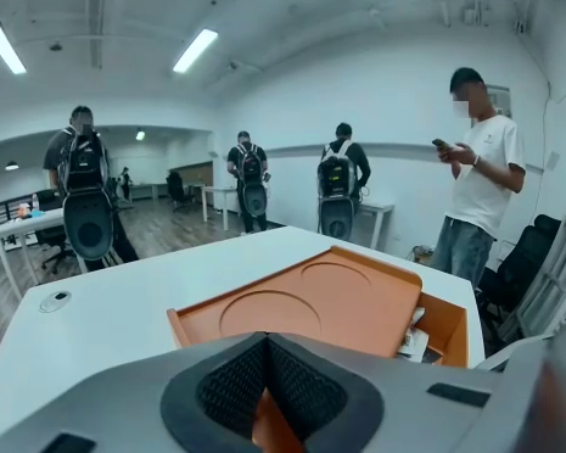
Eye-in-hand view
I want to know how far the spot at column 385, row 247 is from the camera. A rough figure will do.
Approximately 2.2 meters.
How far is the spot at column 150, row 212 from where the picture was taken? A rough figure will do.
Approximately 4.2 meters.
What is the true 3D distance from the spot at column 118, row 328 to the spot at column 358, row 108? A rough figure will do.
Approximately 2.8 meters.
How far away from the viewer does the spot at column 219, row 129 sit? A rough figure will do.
Approximately 4.1 meters.
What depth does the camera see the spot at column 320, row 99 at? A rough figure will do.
Approximately 2.4 meters.
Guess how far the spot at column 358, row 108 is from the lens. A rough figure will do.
Approximately 2.1 meters.
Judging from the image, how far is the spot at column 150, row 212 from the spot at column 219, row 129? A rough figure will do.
Approximately 2.8 meters.
